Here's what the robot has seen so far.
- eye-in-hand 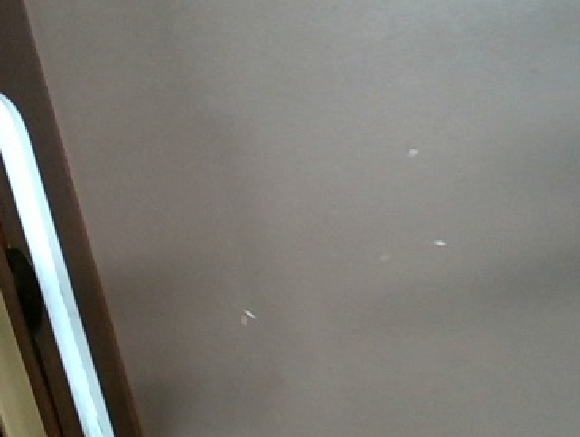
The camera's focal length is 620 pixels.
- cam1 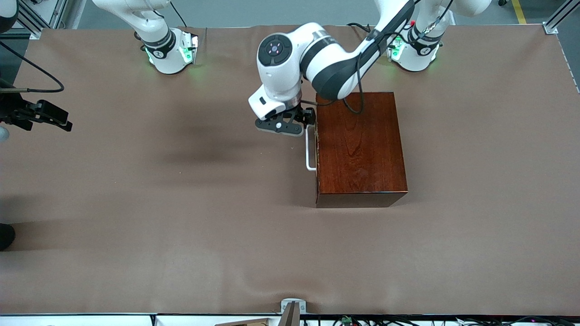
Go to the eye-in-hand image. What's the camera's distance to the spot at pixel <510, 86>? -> It's about 36.4 centimeters away.
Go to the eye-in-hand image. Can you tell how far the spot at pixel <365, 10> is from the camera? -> It's roughly 35.6 centimeters from the lens.
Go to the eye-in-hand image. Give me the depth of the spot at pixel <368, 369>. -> The camera is 38.3 centimeters from the spot at pixel <368, 369>.
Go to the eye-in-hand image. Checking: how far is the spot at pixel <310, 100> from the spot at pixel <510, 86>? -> About 11.1 centimeters apart.
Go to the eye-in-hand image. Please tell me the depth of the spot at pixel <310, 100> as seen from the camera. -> Around 36.1 centimeters.
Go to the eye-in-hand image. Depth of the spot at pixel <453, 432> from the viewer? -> 39.1 centimeters from the camera.
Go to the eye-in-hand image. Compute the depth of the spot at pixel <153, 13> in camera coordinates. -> About 35.1 centimeters.
